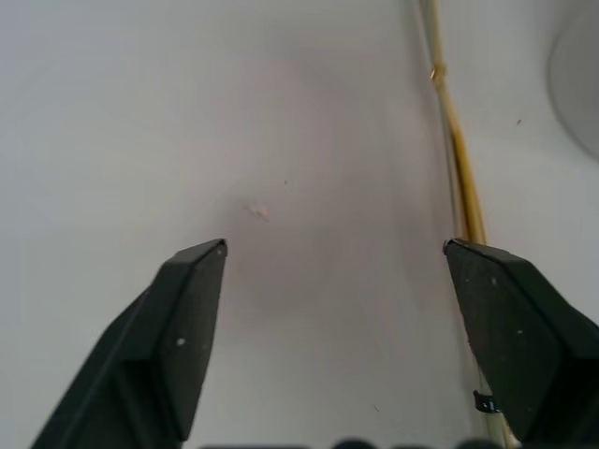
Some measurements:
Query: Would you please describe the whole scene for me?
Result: Two dark gripper fingers reach in from the lower corners over a plain, pale surface with a few small marks on it. A thin yellow stalk with a joint along it runs down the right side and passes by the right finger. Part of a rounded, whitish object shows at the upper right edge.
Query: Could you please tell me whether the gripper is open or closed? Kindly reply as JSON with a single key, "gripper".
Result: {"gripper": "open"}
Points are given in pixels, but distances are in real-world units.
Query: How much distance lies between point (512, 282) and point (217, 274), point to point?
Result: Looks like 67 millimetres.
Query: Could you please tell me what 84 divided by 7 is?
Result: 84 divided by 7 is 12.
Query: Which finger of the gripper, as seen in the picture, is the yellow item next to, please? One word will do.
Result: Right
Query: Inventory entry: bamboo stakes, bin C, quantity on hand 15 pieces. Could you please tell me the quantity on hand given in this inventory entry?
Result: The quantity on hand is 15 pieces.
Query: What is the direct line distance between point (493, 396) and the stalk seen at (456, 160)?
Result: I'd say 84 millimetres.
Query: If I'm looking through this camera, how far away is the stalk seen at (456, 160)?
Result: Roughly 133 millimetres.
